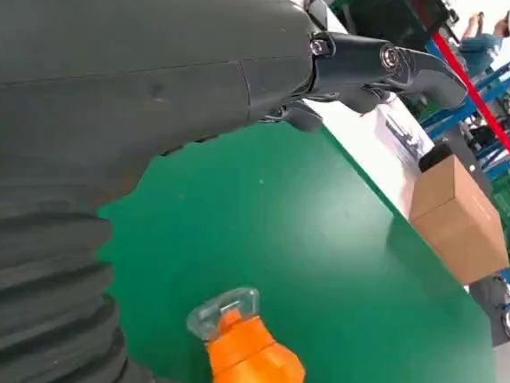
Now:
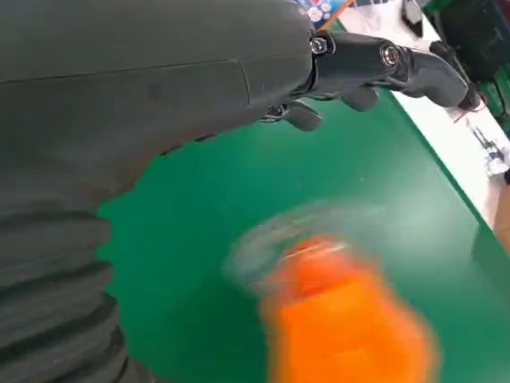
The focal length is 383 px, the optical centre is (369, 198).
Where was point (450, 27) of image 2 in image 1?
[361, 19]
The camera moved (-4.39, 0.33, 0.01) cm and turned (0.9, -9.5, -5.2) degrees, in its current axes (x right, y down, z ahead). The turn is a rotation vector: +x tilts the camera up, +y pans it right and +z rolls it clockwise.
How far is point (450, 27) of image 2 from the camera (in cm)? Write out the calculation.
In image 1: (361, 19)
Lens distortion: small
Corrected for the turn = (361, 19) rotated by (-0.9, 9.5, 5.2) degrees = (441, 27)
Parallax in x = 441 − 450 = -9 px, too small to triangulate
Estimated depth ≈ 169.3 cm
